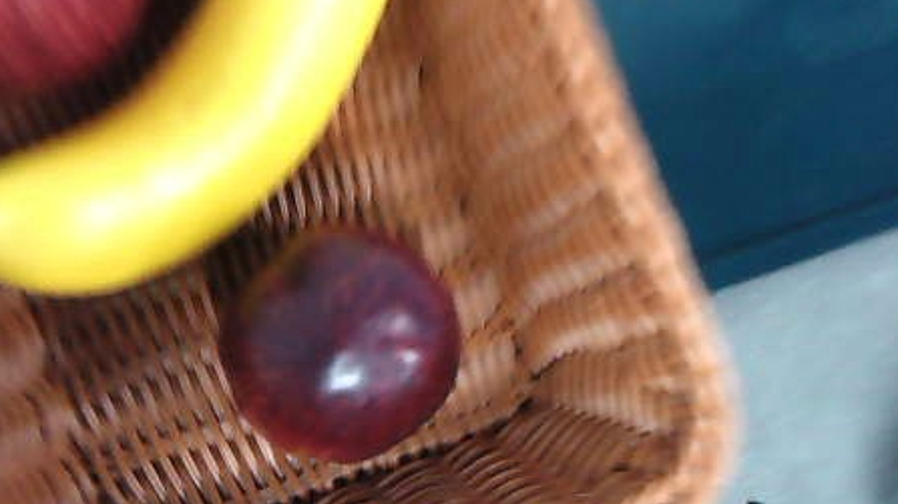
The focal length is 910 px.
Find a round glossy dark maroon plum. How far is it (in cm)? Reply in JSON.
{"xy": [342, 338], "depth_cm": 20.7}
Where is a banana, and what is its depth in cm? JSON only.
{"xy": [97, 207], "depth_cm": 21.5}
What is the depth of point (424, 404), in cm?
21.6
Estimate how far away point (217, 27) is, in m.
0.23
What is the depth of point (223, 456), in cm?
26.0
